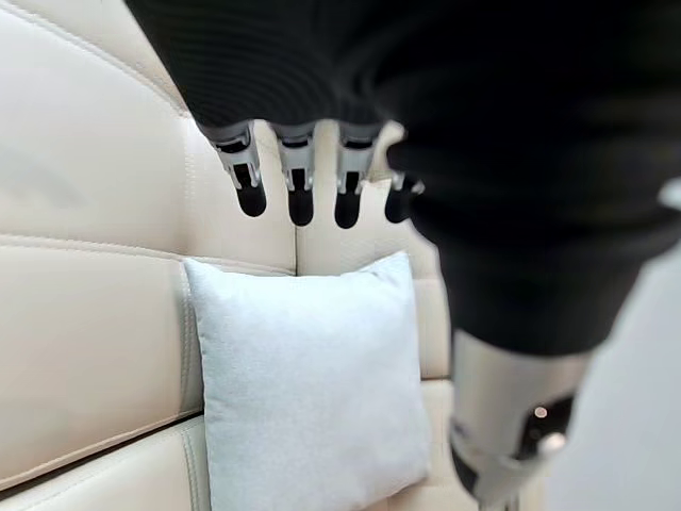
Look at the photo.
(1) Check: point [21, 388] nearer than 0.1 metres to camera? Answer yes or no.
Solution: No
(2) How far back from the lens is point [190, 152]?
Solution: 0.403 metres.
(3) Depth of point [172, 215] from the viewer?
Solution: Roughly 0.382 metres from the viewpoint.
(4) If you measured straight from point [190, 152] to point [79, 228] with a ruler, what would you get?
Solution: Around 0.158 metres.
